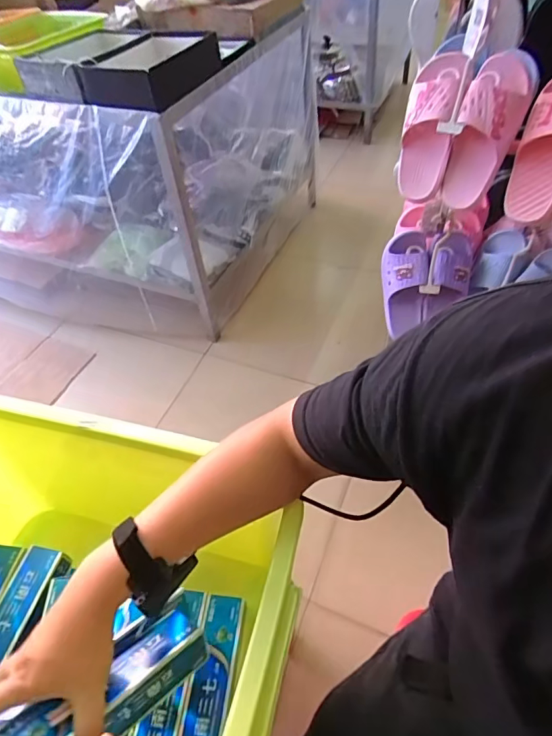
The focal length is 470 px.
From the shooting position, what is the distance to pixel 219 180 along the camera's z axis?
165.3 centimetres

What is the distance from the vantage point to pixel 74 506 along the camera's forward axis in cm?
75.7

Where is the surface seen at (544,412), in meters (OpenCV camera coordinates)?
(0.132, 0.022, 0.231)

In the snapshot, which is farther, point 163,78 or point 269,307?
point 269,307

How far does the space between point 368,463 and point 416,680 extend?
259 mm

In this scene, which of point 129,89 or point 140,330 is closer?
point 129,89

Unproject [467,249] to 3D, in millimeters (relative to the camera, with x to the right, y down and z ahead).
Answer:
(420, -261, 1023)

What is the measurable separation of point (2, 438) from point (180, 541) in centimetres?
36.6

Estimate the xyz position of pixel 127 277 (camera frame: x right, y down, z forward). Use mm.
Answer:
(-512, -314, 1618)

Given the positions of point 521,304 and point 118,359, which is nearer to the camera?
point 521,304

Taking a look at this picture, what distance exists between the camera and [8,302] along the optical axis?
1.871 m

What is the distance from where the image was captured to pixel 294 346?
1.703 m

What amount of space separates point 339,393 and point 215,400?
1.159 meters

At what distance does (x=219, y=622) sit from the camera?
61.9 cm

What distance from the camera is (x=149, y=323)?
5.445 ft

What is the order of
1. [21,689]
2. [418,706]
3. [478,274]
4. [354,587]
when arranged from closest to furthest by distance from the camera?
[21,689] → [418,706] → [478,274] → [354,587]

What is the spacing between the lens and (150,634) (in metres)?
0.489

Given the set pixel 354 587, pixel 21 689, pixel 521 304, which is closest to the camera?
pixel 521 304

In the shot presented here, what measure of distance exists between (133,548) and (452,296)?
82.3cm

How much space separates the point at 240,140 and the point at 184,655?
6.170 ft

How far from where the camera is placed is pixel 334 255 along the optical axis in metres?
1.971

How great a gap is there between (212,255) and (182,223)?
16.3 cm

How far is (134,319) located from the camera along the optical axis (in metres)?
1.676
